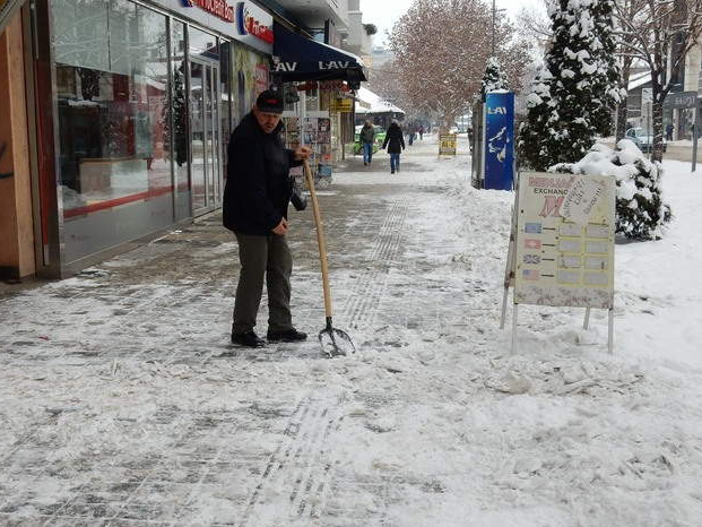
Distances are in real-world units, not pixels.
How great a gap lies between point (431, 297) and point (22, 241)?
4183 millimetres

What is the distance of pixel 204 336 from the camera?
19.8ft

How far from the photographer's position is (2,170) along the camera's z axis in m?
7.76

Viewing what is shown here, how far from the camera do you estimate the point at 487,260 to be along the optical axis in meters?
9.14

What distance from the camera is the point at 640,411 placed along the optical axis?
443 cm

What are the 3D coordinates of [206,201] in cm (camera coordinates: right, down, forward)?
(-262, -111, 1416)

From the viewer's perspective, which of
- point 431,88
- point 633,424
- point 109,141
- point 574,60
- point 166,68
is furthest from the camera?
point 431,88

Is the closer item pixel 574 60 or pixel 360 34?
pixel 574 60

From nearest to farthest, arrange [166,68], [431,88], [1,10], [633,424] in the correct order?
[633,424], [1,10], [166,68], [431,88]

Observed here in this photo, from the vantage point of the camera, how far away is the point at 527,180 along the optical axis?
5.60m

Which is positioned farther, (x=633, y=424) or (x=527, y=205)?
(x=527, y=205)

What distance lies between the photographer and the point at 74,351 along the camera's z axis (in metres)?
5.57

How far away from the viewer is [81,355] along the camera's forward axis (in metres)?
5.46

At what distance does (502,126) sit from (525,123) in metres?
3.68

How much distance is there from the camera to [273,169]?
18.6 ft

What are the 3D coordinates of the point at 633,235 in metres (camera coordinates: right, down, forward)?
(3.71, -0.37, 10.54)

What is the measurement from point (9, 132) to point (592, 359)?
585 cm

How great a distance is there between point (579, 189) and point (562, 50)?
990 cm

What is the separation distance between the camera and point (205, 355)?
5.52 m

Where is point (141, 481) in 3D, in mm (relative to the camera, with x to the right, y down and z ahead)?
(-958, 996, 3596)

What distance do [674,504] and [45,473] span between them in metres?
2.79

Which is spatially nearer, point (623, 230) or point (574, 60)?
point (623, 230)

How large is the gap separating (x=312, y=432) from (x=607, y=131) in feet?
39.9
